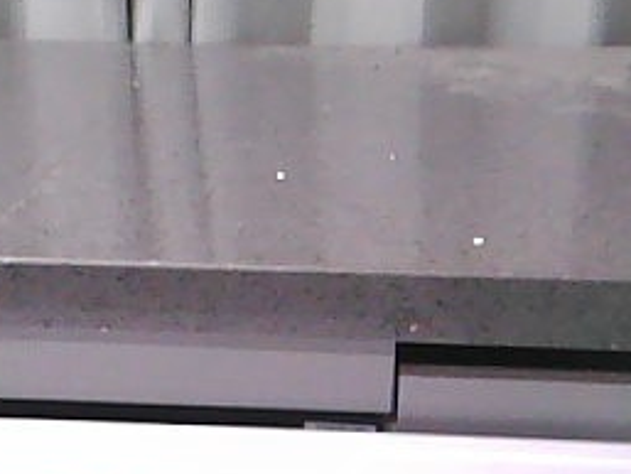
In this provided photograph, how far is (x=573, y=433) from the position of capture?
642mm

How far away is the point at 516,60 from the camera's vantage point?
3.588ft

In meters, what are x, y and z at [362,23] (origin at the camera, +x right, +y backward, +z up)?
(0.044, -1.185, 0.206)

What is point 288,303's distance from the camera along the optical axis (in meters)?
0.613

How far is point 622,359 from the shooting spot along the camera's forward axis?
634 millimetres

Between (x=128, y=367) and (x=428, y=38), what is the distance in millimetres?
646

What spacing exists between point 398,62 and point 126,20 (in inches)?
11.89

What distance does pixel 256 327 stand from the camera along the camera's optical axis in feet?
2.029

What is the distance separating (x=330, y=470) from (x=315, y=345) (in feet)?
0.223

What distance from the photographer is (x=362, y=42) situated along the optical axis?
1190 mm

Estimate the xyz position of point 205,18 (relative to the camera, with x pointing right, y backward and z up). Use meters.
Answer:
(-0.109, -1.189, 0.213)

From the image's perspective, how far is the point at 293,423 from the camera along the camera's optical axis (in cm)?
65.1

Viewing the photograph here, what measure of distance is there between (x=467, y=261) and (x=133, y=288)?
0.172 m

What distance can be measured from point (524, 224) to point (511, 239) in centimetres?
2.6

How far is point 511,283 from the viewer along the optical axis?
0.604m

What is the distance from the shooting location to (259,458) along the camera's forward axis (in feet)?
2.004

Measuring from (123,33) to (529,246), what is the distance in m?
0.684

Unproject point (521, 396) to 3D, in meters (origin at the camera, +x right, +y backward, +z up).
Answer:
(0.109, -0.637, -0.084)
